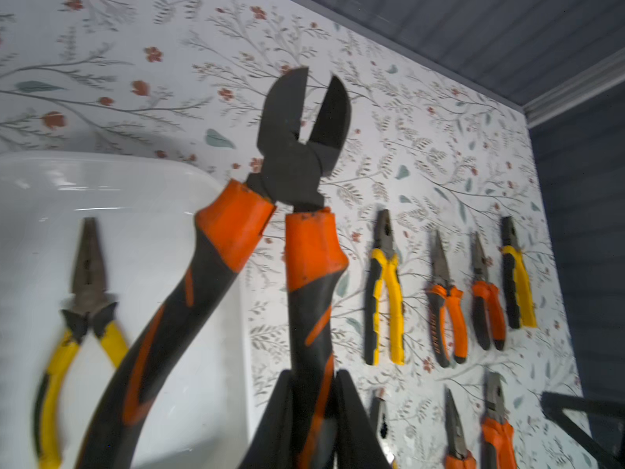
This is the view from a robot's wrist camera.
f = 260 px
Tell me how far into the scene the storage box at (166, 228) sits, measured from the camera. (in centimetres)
24.3
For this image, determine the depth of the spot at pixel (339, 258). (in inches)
2.9
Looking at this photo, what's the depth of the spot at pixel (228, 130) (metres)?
0.287
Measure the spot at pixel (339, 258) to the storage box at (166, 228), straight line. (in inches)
8.7
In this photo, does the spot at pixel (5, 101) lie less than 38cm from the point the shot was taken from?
yes
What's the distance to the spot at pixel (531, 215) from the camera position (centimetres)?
52.2
